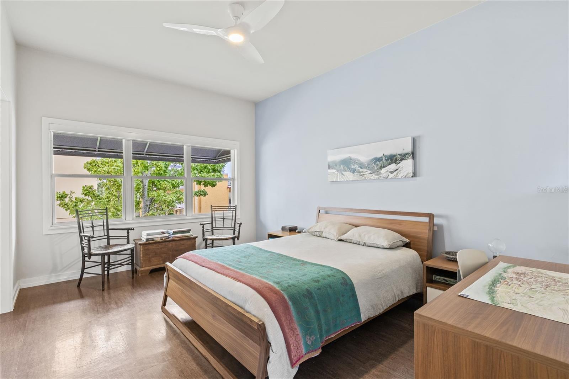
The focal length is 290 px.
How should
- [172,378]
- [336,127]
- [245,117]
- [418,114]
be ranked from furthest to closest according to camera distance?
[245,117]
[336,127]
[418,114]
[172,378]

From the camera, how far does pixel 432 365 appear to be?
1.14 meters

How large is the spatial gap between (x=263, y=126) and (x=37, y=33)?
335 centimetres

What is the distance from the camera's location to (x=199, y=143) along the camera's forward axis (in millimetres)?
4988

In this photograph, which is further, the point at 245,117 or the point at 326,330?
the point at 245,117

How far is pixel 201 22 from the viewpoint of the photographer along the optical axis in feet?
9.65

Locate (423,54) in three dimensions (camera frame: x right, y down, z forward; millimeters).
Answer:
(1535, -1492, 3170)

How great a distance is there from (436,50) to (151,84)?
3.95 metres

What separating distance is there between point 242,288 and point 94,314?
6.29 ft

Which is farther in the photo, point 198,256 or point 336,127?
point 336,127

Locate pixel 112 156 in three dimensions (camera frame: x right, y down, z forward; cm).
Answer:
(-257, -50, 428)

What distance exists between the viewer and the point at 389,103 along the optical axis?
349cm

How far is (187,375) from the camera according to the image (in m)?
1.90

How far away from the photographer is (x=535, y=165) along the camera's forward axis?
243 cm

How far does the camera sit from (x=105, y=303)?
3086 mm

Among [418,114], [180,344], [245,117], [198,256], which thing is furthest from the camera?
[245,117]

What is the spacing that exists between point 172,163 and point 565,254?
16.3ft

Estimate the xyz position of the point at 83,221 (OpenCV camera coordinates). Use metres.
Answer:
(-2.78, 0.44, 3.96)

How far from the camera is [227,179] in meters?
5.47

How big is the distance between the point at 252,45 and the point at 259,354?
105 inches

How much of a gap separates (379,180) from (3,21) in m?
4.19

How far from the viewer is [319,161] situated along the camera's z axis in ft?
14.4

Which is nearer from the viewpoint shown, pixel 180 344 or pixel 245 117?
pixel 180 344
